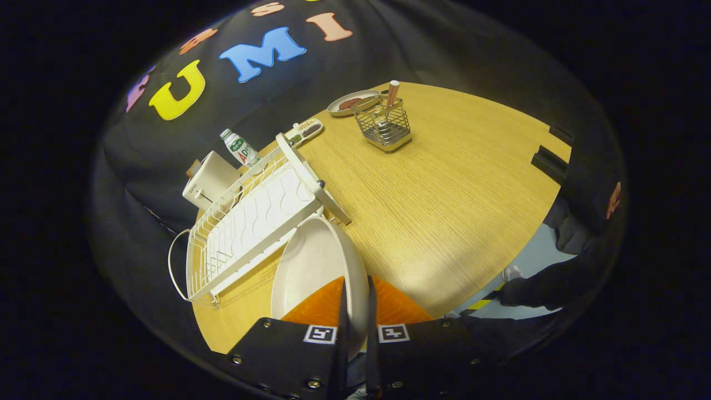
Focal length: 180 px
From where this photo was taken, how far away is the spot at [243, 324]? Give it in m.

~0.227 metres.

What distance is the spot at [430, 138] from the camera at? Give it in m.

~0.348 metres.

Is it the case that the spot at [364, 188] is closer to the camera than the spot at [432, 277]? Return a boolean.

False

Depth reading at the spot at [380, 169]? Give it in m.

~0.346 metres.

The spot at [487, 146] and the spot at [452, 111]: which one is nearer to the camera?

The spot at [487, 146].

